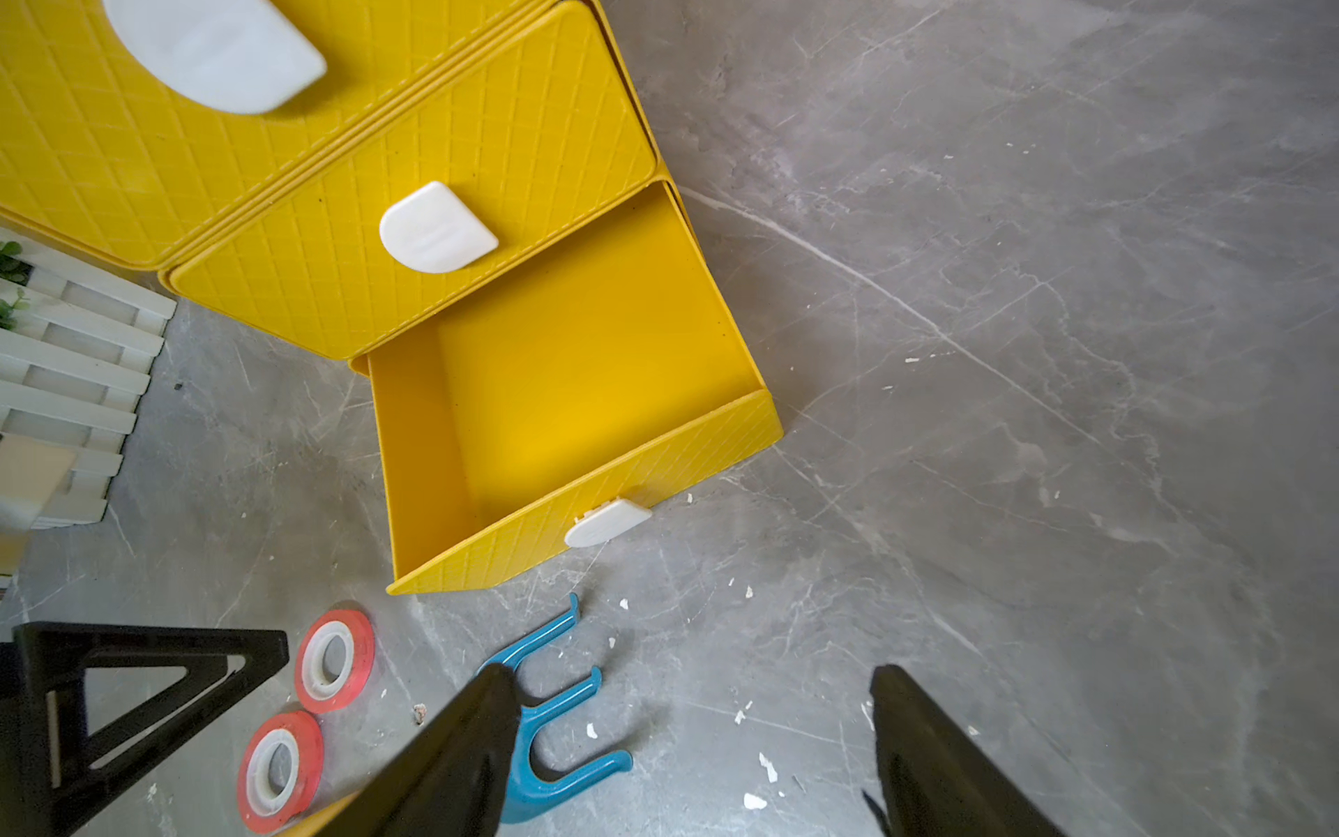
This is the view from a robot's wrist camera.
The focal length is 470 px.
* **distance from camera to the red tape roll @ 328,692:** 27.1 cm
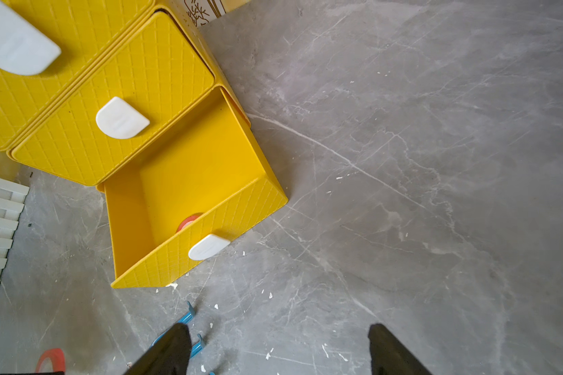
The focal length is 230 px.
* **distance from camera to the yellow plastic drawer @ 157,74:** 20.7 cm
